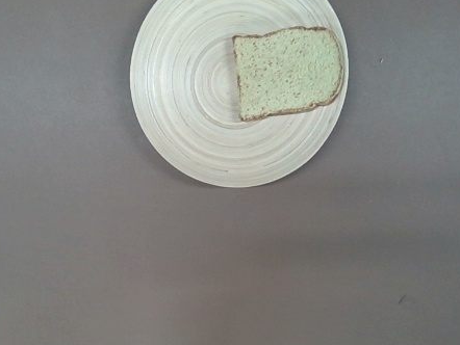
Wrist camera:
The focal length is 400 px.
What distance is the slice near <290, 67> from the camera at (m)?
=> Approximately 0.552 metres.
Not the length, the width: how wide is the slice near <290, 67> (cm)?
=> Maybe 14.0 centimetres.
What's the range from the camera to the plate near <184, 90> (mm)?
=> Depth: 584 millimetres.
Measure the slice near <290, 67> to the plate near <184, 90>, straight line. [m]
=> That's roughly 0.152 metres.
